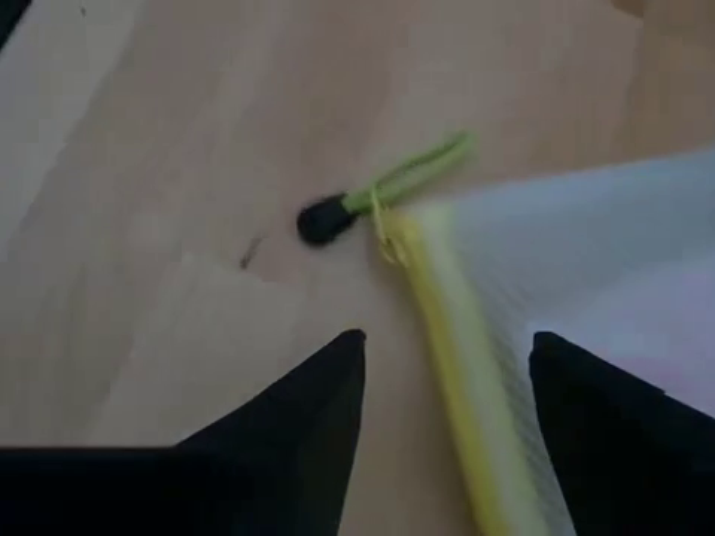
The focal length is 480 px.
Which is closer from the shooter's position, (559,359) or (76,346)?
(559,359)

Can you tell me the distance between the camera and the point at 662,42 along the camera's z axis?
0.172 meters

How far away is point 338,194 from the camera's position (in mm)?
144

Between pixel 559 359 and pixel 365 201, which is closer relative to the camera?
pixel 559 359

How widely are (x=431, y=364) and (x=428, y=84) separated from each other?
3.56 inches

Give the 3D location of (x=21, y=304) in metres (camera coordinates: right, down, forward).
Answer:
(-0.085, 0.009, 0.129)

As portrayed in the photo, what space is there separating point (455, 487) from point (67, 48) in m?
0.167

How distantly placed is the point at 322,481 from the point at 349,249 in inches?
3.08

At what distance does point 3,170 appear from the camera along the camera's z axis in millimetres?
136

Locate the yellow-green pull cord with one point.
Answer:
[404, 177]

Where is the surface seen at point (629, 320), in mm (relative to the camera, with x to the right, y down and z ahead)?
(84, 16, 143)

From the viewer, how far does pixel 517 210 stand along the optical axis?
0.149 meters

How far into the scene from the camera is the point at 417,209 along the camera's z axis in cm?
14.5

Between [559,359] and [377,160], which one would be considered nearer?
[559,359]

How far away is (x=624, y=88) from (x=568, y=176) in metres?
0.046

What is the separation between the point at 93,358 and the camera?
0.420 feet

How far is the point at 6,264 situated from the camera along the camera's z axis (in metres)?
0.131

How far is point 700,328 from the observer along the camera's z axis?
5.69 inches
